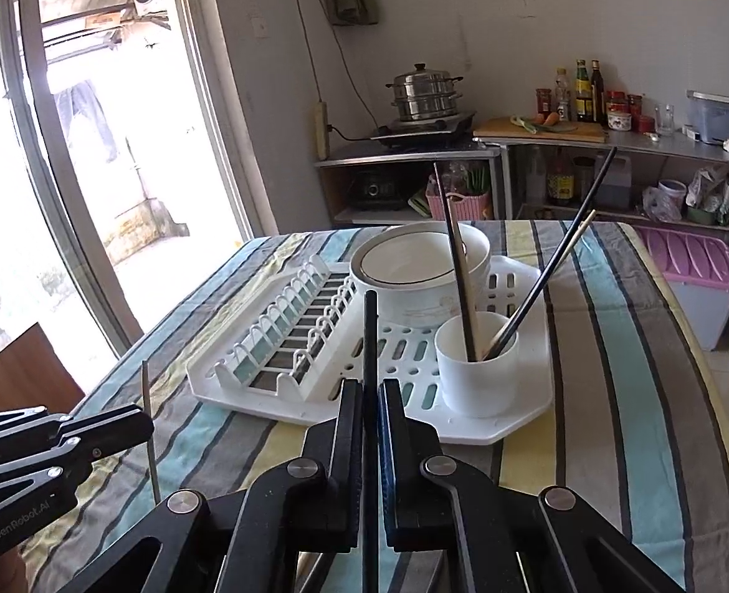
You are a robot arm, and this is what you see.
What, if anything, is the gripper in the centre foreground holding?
The gripper is holding a thin black stick that resembles a chopstick.
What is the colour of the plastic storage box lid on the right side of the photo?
Pink
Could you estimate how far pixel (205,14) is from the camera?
3.2 ft
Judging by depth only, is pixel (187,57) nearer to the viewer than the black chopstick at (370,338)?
No
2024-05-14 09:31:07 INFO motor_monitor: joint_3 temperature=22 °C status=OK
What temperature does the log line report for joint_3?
The log line reports a temperature of 22 °C for joint_3.
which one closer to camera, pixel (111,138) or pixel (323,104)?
Pixel (323,104)
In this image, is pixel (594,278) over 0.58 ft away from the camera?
Yes
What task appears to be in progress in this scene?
Placing chopsticks into a holder
